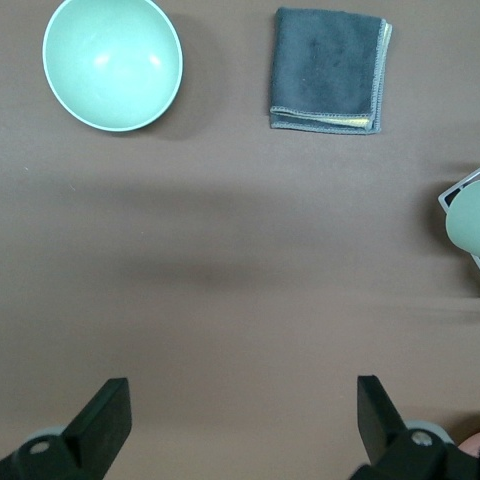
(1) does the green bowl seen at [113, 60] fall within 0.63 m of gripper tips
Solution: yes
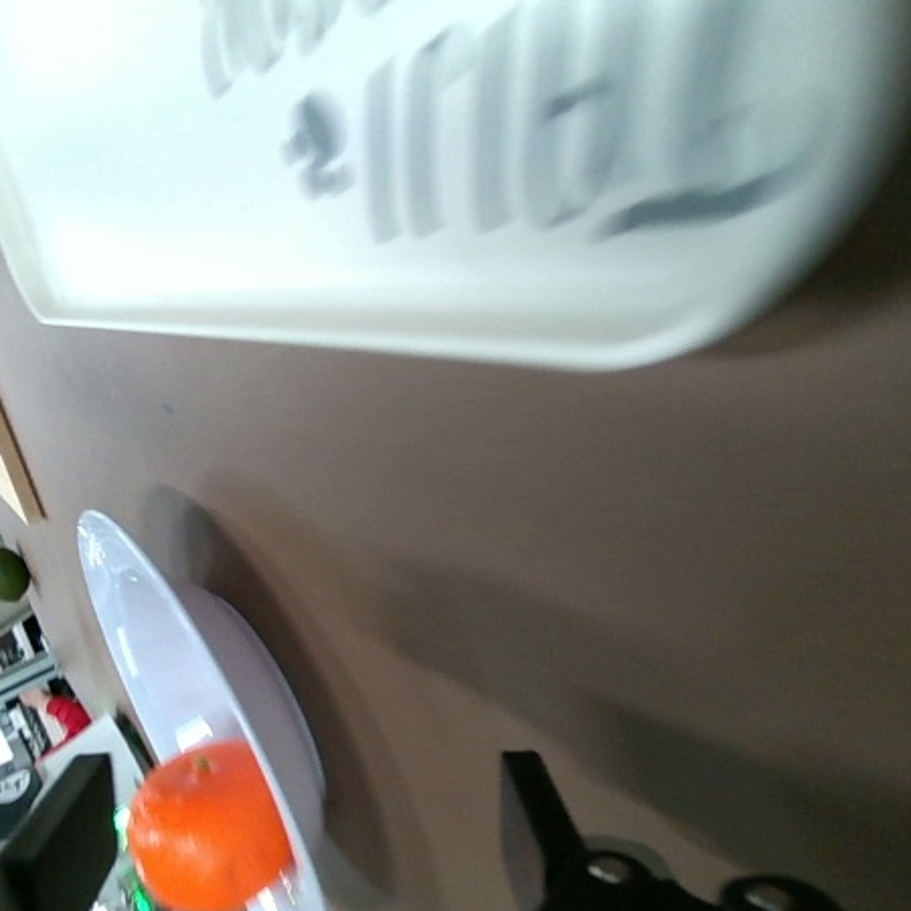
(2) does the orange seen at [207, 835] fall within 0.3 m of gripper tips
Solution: yes
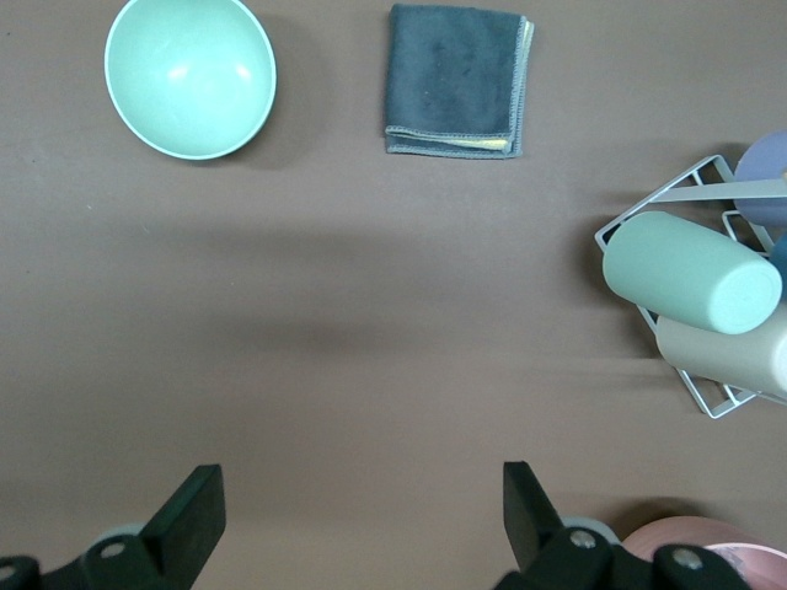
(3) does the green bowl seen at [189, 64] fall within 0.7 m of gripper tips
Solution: yes
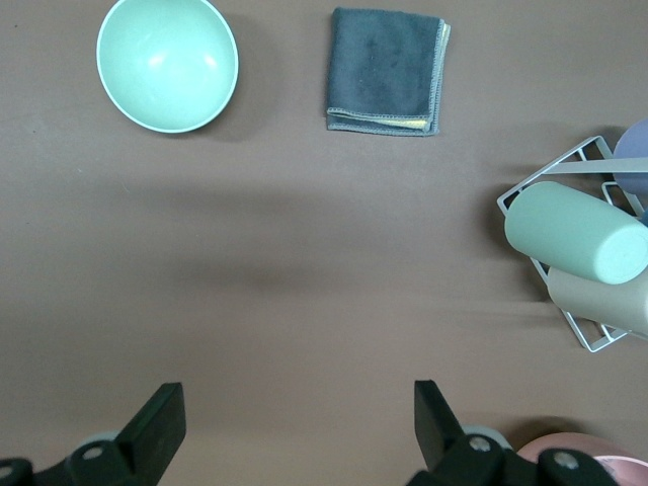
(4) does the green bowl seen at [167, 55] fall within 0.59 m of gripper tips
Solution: yes
